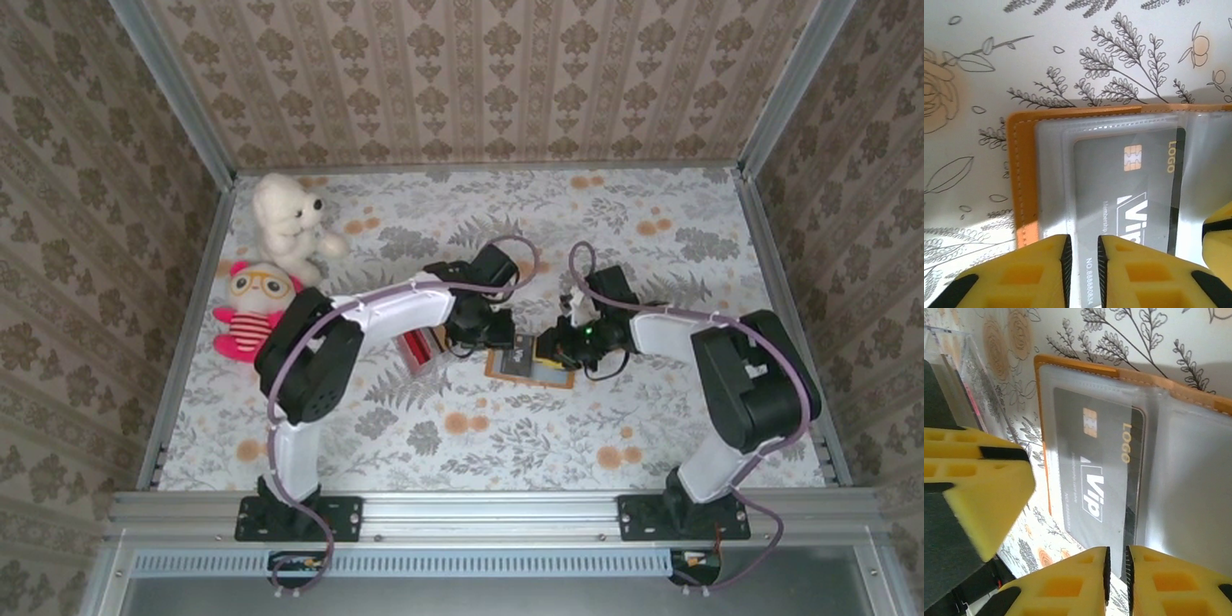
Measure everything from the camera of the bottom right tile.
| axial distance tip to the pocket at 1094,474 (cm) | 2.5 |
